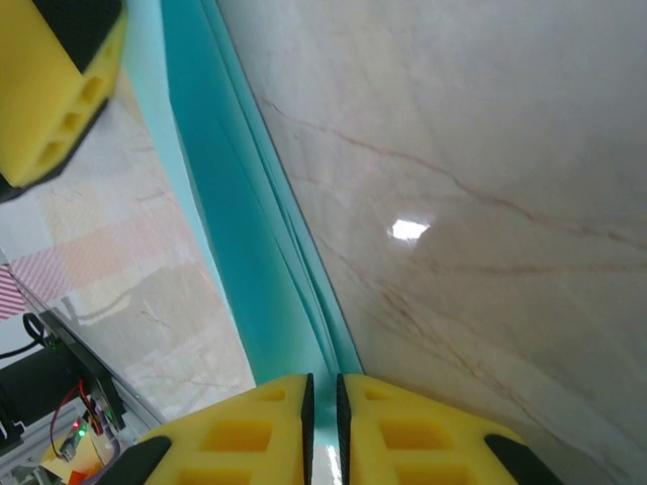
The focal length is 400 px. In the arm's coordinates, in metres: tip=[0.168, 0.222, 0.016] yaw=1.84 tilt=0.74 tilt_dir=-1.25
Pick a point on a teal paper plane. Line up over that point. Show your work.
Teal paper plane: at (258, 243)
Spot straight below the gripper: (336, 383)
Offset right in the picture: about -0.026 m
Offset up in the picture: about 0.029 m
Picture right, in the arm's axes = (cos(yaw), sin(yaw)) = (cos(1.84), sin(1.84)) = (-0.266, 0.964)
Picture up, in the arm's axes = (-sin(yaw), cos(yaw)) = (-0.964, -0.266)
Move = offset right * picture right + offset up * picture up = -0.026 * (-0.266, 0.964) + 0.029 * (-0.964, -0.266) = (-0.021, -0.033) m
Target = tip + move = (0.168, 0.222) + (-0.021, -0.033) = (0.147, 0.189) m
Distance to move = sqrt((-0.021)^2 + (-0.033)^2) = 0.039 m
Already lined up (within 0.02 m)? 0.039 >= 0.02, so no
